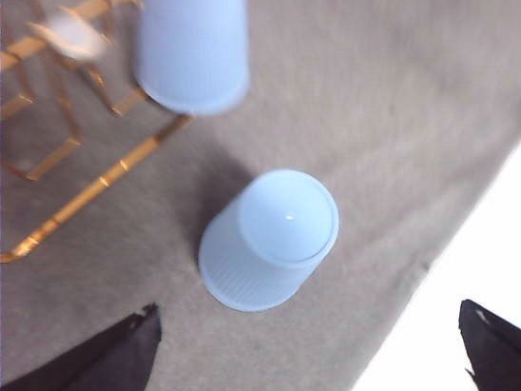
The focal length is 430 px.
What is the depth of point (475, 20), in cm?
51.5
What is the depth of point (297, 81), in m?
0.419
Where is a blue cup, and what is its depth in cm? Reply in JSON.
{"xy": [191, 52], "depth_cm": 28.4}
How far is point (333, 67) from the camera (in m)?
0.436
